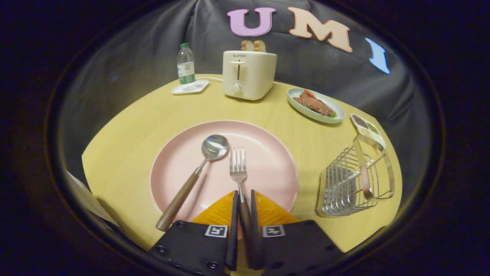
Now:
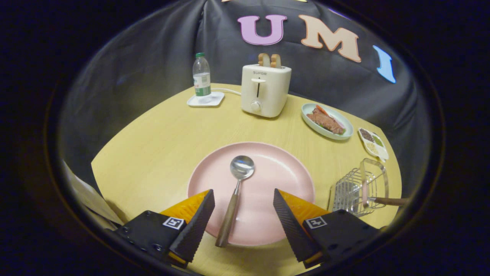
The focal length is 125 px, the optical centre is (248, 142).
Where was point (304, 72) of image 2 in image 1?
[293, 61]
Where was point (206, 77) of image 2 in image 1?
[190, 65]
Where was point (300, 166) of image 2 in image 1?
[281, 146]
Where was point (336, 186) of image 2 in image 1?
[326, 173]
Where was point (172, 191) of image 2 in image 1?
[144, 174]
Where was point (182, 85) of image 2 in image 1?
[170, 77]
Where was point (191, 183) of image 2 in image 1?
[156, 164]
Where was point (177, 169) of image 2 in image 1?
[152, 152]
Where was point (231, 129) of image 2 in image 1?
[210, 112]
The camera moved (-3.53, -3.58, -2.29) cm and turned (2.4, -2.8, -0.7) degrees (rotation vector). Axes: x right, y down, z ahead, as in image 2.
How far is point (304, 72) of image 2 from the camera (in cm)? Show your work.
Same point in image 1: (293, 61)
Lens distortion: too large to triangulate
Depth ≈ 48.6 cm
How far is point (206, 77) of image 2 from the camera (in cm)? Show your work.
Same point in image 1: (190, 65)
Lens distortion: too large to triangulate
Depth ≈ 37.2 cm
